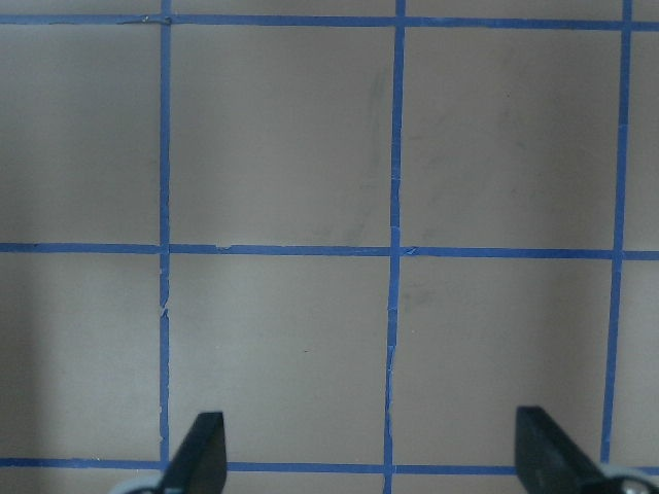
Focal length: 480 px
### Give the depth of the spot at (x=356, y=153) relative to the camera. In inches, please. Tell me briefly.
About 19.6 inches from the camera.

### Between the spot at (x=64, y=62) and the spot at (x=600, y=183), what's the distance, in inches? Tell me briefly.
About 22.6 inches.

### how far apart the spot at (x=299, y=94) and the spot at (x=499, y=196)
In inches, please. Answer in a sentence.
The distance is about 9.2 inches.

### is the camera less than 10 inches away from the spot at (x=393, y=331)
No.

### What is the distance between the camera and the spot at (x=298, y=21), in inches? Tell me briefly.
Around 19.3 inches.

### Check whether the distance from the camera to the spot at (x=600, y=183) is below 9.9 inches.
No.

